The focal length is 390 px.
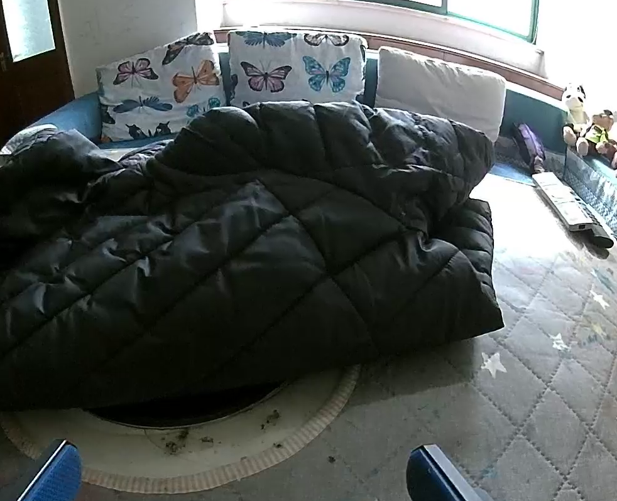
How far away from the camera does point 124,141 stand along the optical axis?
162.6cm

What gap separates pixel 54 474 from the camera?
0.224 feet

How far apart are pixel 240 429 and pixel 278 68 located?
169.6cm

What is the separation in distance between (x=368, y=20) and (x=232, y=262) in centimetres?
236.1

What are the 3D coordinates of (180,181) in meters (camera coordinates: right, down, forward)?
(-0.104, -0.061, 0.306)

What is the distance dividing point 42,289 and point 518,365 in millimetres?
355

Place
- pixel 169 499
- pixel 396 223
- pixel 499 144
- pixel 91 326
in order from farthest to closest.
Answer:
pixel 499 144 > pixel 396 223 > pixel 91 326 > pixel 169 499

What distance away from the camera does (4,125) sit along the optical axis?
1861mm

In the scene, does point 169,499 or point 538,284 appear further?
point 538,284

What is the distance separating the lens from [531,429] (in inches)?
8.09

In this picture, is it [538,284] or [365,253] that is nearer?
[365,253]

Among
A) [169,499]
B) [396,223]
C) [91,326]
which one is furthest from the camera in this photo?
[396,223]

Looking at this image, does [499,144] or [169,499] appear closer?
[169,499]

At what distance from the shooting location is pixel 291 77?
161.9 cm

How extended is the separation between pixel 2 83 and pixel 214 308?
8.582ft

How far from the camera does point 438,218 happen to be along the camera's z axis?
32.8 cm

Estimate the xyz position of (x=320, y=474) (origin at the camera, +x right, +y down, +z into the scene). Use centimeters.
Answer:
(1.0, 11.8, 18.0)

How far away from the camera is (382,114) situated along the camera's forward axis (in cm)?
32.8

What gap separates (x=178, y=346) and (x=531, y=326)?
27.9 centimetres

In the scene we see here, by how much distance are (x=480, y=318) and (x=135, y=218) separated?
10.96 inches

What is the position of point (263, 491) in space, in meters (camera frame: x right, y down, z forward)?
(-0.020, 0.124, 0.170)

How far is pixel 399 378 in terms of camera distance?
238 mm

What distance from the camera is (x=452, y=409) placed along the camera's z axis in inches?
8.60
